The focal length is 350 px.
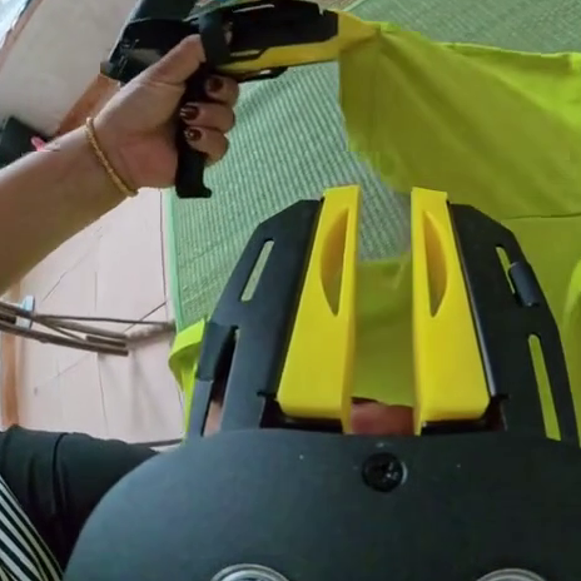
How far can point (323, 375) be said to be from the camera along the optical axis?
72 millimetres

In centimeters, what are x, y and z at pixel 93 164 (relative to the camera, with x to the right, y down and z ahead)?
(-14.0, -7.5, 21.8)

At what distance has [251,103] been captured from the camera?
414mm

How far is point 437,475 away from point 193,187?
0.233 meters

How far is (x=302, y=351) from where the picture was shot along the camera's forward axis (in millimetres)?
76

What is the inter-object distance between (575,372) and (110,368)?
1.546 m

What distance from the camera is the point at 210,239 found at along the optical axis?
1.318ft

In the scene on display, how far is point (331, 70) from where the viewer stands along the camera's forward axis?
353 mm

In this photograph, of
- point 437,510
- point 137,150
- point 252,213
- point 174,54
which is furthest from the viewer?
point 252,213

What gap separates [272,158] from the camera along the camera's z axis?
0.373m

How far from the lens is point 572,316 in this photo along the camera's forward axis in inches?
6.82

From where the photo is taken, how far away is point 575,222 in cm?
17.5

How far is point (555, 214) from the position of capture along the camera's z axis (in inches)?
7.27

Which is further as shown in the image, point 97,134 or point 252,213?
point 252,213

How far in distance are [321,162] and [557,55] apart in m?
0.248

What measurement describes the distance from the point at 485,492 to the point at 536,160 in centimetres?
23.2

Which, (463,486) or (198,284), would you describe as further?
(198,284)

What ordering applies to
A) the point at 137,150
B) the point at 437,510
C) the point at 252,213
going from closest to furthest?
the point at 437,510
the point at 137,150
the point at 252,213

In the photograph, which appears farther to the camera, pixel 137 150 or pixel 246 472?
pixel 137 150

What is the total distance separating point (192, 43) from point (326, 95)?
21.6cm

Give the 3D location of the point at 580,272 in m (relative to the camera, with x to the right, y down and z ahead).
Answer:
(0.177, -0.002, 0.169)

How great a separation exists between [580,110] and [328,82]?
274 millimetres

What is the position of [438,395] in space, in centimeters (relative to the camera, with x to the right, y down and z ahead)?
(2.7, 2.1, 6.4)
